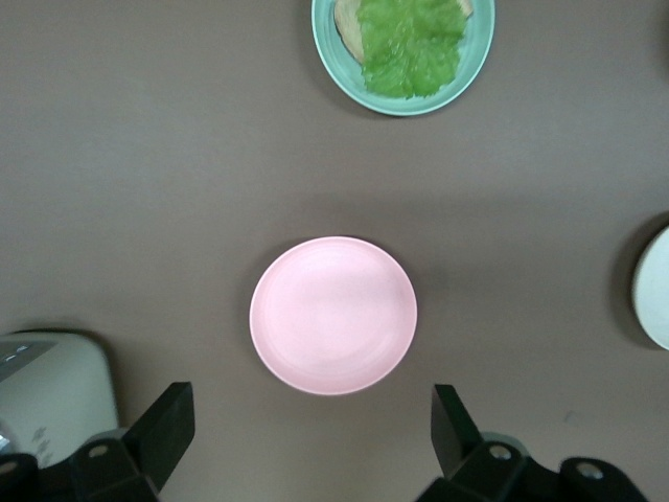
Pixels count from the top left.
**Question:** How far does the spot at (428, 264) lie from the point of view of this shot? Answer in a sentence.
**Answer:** Its depth is about 509 millimeters.

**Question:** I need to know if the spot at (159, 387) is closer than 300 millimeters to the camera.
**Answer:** no

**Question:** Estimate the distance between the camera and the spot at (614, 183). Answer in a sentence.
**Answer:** Its depth is about 513 millimeters.

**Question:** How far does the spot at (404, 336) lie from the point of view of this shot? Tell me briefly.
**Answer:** 503 millimeters from the camera.

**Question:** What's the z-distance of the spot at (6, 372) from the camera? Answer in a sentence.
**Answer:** The depth is 370 millimeters.

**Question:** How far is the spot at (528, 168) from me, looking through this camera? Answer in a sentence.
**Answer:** I'd say 499 millimeters.

